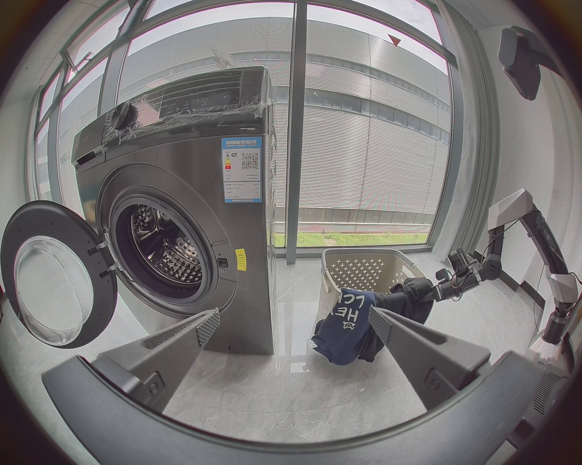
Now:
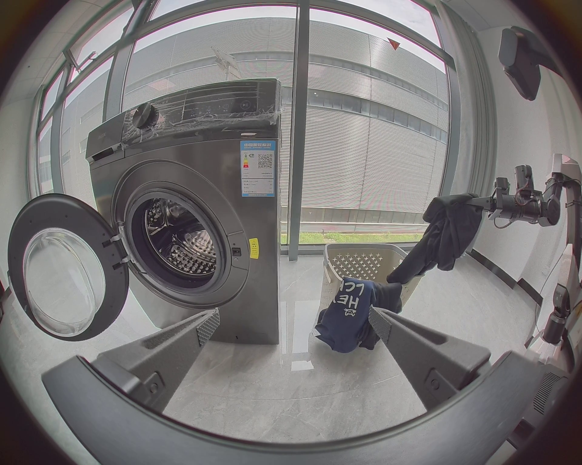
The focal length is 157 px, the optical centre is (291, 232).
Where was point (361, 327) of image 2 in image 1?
[360, 340]
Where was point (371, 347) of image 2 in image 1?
[371, 359]
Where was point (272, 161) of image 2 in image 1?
[258, 161]
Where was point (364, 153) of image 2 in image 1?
[364, 152]
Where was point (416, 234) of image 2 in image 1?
[416, 234]
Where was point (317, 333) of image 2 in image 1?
[314, 345]
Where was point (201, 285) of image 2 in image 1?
[190, 295]
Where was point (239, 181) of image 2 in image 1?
[221, 185]
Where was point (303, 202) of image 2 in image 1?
[302, 202]
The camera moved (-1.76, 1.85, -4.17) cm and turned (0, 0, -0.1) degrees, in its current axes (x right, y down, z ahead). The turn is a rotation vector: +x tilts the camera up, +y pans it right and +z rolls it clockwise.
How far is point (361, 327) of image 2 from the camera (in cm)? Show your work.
Same point in image 1: (360, 340)
Lens distortion: too large to triangulate
Estimated depth ~ 44.2 cm
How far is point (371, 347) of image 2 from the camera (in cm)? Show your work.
Same point in image 1: (371, 359)
Lens distortion: too large to triangulate
Estimated depth ~ 44.9 cm
